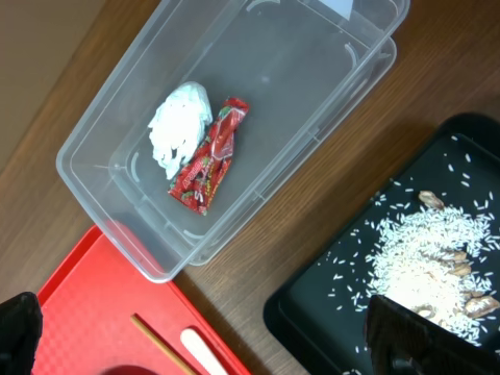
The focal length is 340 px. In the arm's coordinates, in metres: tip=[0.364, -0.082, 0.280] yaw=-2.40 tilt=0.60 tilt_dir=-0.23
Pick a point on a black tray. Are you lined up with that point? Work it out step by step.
Black tray: at (317, 329)
Spot straight below the gripper: (300, 233)
Offset right in the picture ≈ 0.017 m
Offset up in the picture ≈ -0.100 m
Picture right, in the arm's axes = (cos(yaw), sin(yaw)) = (cos(-2.40), sin(-2.40)) = (-0.737, -0.675)
Picture up, in the arm's axes = (-sin(yaw), cos(yaw)) = (0.675, -0.737)
Move = offset right · picture right + offset up · picture up = 0.017 · (-0.737, -0.675) + (-0.100) · (0.675, -0.737) = (-0.080, 0.062) m
Goal = tip + move = (0.364, -0.082) + (-0.080, 0.062) = (0.284, -0.020) m
Length of the move = √((-0.080)² + 0.062²) = 0.101 m
Lined up (within 0.02 m)? 0.101 ≥ 0.02, so no
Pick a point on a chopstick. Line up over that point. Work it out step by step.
Chopstick: at (171, 354)
Spot straight below the gripper: (300, 233)
Offset right in the picture ≈ -0.152 m
Offset up in the picture ≈ -0.152 m
Picture right, in the arm's axes = (cos(yaw), sin(yaw)) = (cos(-2.40), sin(-2.40)) = (-0.737, -0.675)
Picture up, in the arm's axes = (-sin(yaw), cos(yaw)) = (0.675, -0.737)
Move = offset right · picture right + offset up · picture up = -0.152 · (-0.737, -0.675) + (-0.152) · (0.675, -0.737) = (0.009, 0.215) m
Goal = tip + move = (0.364, -0.082) + (0.009, 0.215) = (0.373, 0.133) m
Length of the move = √(0.009² + 0.215²) = 0.215 m
Lined up already (within 0.02 m)? 0.215 ≥ 0.02, so no
